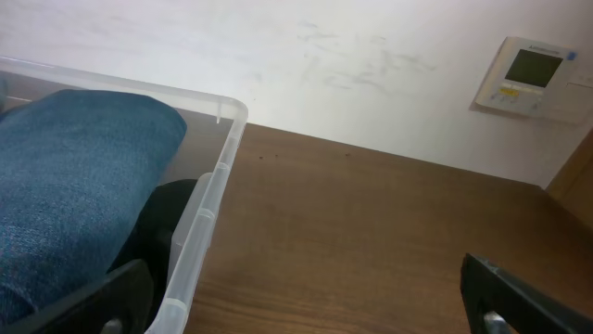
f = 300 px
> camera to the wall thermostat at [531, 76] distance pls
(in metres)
0.484 m.
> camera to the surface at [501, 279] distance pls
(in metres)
0.074 m.
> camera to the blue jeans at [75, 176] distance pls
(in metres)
0.180 m.
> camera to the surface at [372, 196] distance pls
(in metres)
0.475 m.
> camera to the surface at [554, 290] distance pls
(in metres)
0.370 m.
